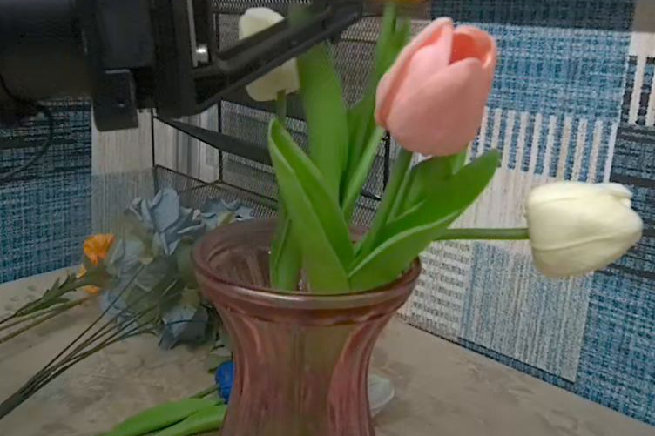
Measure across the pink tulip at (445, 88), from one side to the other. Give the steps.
Physical size ~ 3.0 cm
Edges: (388, 70), (485, 102)
Size in pixels = sqrt((485 - 388)**2 + (102 - 70)**2) = 102 px
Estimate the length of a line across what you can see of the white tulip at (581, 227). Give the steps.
Physical size ~ 4.0 cm
Edges: (529, 233), (640, 221)
Size in pixels = sqrt((640 - 529)**2 + (233 - 221)**2) = 112 px
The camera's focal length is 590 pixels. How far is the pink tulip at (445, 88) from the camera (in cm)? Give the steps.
Depth = focal length * physical size / size in pixels = 590 * 3.0 / 102 = 17.4 cm
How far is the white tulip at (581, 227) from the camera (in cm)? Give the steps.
Depth = focal length * physical size / size in pixels = 590 * 4.0 / 112 = 21.1 cm
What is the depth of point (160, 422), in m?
0.478
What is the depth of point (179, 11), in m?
0.193
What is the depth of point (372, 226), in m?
0.222
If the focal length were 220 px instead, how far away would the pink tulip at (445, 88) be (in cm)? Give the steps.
Depth = focal length * physical size / size in pixels = 220 * 3.0 / 102 = 6.5 cm
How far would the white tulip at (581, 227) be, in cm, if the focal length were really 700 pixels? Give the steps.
Depth = focal length * physical size / size in pixels = 700 * 4.0 / 112 = 25.0 cm
